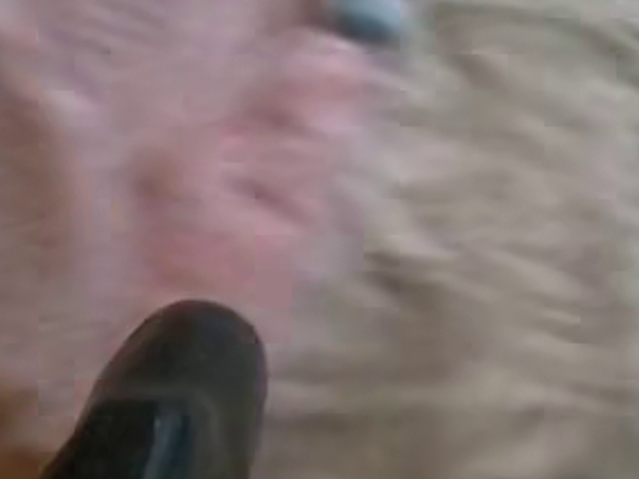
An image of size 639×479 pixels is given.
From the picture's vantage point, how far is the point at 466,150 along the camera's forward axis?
0.42 m

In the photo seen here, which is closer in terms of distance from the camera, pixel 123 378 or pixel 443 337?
pixel 123 378

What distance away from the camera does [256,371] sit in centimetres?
10.3

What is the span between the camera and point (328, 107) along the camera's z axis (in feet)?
1.32

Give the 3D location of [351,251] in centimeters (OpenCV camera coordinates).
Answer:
(1.3, 0.5, 36.2)

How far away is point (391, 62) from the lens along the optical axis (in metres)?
0.43

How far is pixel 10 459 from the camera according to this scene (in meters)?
0.31

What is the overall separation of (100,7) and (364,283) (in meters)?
0.16

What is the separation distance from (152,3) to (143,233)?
11.4 cm

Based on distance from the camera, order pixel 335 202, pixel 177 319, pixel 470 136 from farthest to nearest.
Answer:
pixel 470 136, pixel 335 202, pixel 177 319

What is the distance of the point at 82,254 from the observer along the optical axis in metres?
0.34

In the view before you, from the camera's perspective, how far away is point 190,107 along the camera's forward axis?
0.39 meters

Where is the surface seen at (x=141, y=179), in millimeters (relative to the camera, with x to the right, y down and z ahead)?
(-69, -23, 364)

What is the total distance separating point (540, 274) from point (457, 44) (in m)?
0.15

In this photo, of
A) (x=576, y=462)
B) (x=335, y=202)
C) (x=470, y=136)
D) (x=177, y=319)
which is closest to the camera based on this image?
(x=177, y=319)

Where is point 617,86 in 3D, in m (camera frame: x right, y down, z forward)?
(0.151, -0.077, 0.454)

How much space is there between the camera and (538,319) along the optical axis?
0.36 metres

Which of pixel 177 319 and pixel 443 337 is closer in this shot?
pixel 177 319

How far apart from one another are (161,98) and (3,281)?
10.3 cm

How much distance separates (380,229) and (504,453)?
0.354 ft

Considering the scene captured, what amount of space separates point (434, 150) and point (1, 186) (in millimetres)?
187

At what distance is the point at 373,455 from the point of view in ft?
1.08

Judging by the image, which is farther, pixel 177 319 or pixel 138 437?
pixel 177 319
